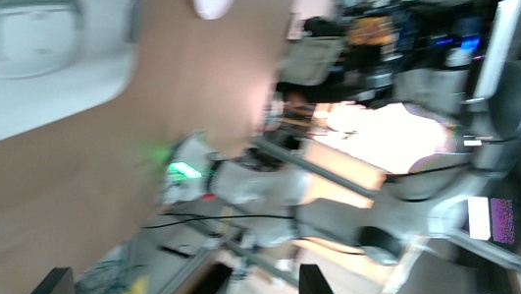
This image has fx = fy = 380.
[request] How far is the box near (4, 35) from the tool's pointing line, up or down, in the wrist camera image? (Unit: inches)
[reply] Up 5.4 inches.
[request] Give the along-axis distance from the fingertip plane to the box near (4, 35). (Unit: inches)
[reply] 9.3 inches.
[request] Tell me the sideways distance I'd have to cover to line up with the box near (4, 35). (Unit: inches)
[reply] Left 8.1 inches.
